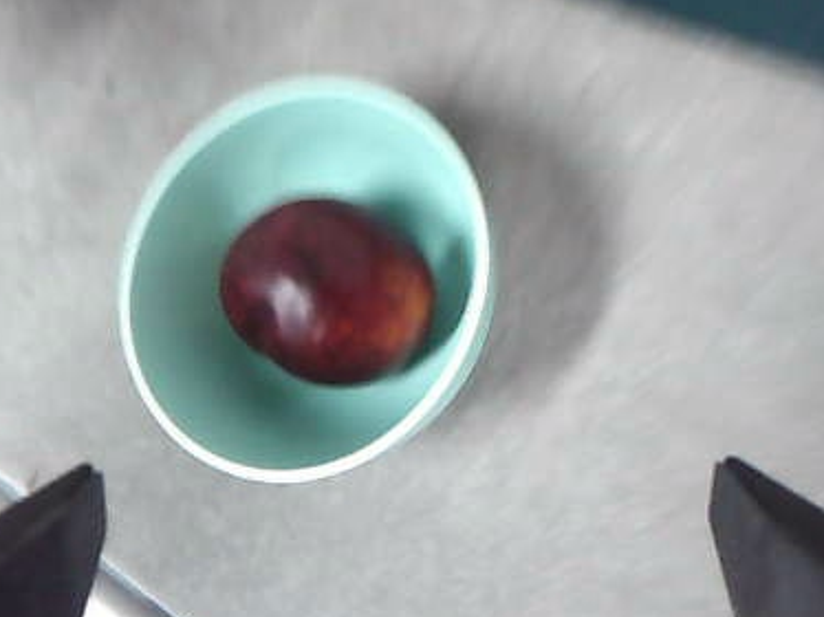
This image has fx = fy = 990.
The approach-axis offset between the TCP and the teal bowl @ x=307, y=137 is 8.6 inches.
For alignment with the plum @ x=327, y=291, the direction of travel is left.
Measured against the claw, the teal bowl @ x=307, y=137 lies left.
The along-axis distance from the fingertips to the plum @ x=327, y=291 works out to 6.2 inches.
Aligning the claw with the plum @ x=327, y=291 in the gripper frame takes 0.9 inches left and 1.6 inches down.
